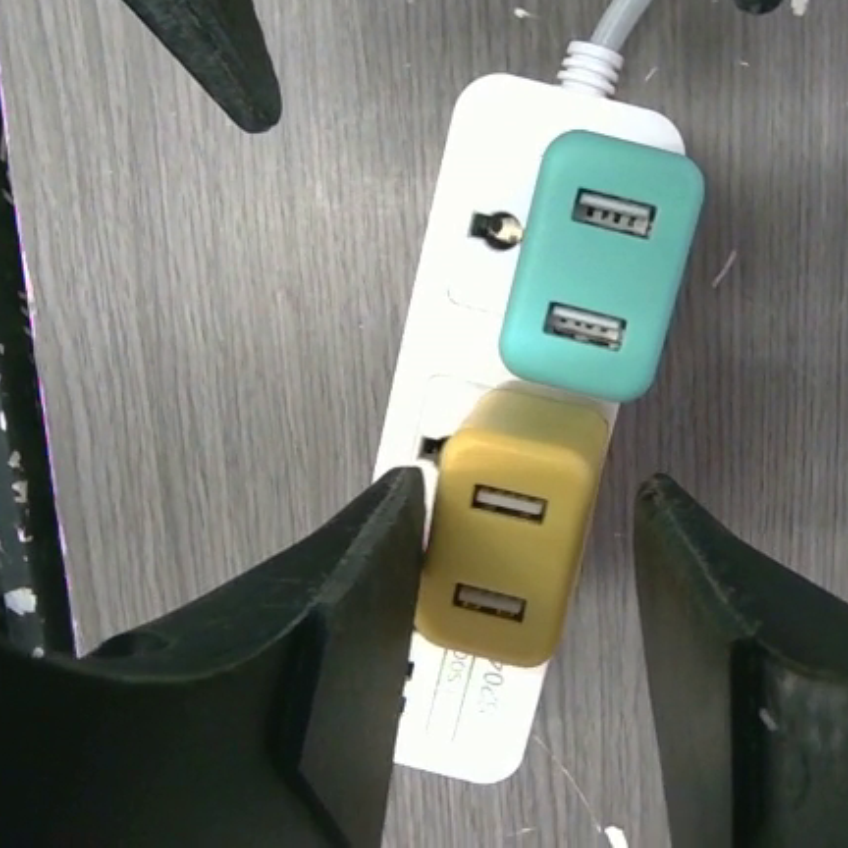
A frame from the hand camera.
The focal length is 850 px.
Relative to the teal plug near (617, 189), the gripper is on the left.
In image terms, the vertical direction the yellow plug near (519, 464) must move to reach the teal plug near (617, 189) is up.
